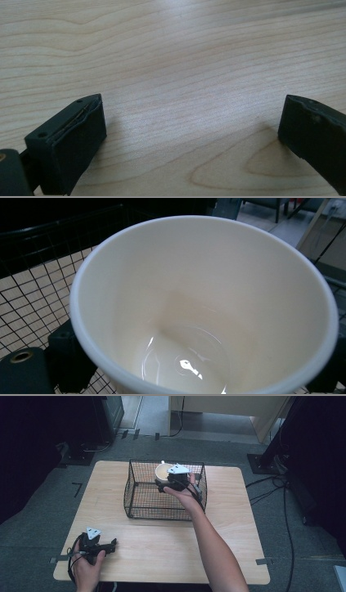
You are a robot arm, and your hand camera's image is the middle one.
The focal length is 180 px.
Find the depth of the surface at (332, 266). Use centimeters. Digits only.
111
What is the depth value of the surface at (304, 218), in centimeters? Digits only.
265
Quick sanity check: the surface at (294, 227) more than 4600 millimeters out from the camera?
nope
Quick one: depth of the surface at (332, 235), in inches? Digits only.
41
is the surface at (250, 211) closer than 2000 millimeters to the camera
nope
